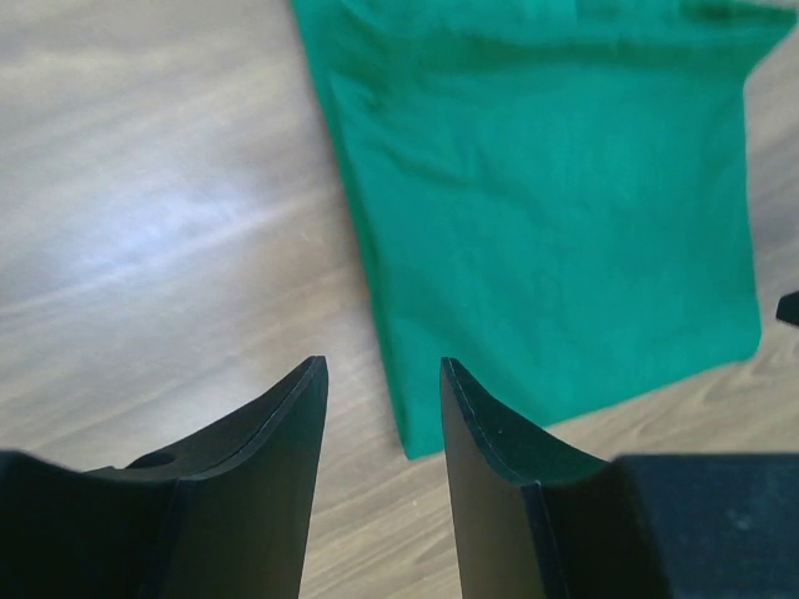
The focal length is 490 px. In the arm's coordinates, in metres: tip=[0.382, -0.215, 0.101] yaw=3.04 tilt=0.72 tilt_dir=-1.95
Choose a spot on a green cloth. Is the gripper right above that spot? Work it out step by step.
Green cloth: at (542, 152)
Spot straight below the gripper: (349, 314)
Offset right in the image ≈ 0.087 m
Offset up in the image ≈ 0.072 m
Image right, in the arm's axes = (cos(yaw), sin(yaw)) = (cos(3.04), sin(3.04)) = (-0.995, 0.101)
Image up, in the arm's axes = (-sin(yaw), cos(yaw)) = (-0.101, -0.995)
Move = offset right × image right + offset up × image up = 0.087 × (-0.995, 0.101) + 0.072 × (-0.101, -0.995) = (-0.094, -0.063) m
Goal = tip + move = (0.382, -0.215) + (-0.094, -0.063) = (0.288, -0.278) m
Length of the move = √((-0.094)² + (-0.063)²) = 0.113 m
Lined up (within 0.02 m)? 0.113 ≥ 0.02, so no
